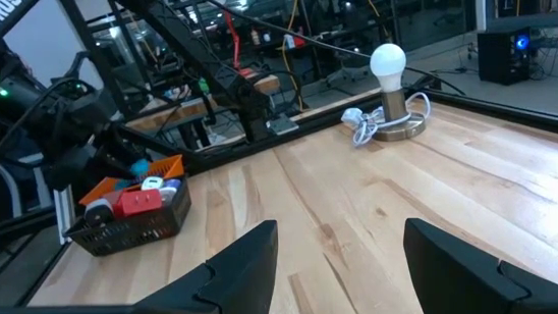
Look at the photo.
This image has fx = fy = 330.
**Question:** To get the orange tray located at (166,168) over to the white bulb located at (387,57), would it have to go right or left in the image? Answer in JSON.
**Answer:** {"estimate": "right"}

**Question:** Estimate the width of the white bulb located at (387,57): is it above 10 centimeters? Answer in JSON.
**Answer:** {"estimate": false}

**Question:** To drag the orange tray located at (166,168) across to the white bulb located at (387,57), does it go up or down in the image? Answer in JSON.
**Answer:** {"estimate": "up"}

